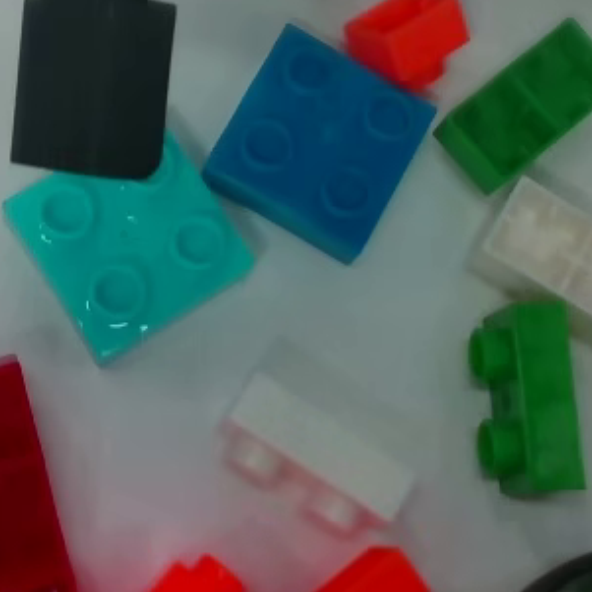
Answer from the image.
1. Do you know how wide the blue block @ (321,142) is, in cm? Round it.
3
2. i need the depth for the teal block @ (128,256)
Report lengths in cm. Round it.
20
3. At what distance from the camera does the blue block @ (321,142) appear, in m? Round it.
0.21
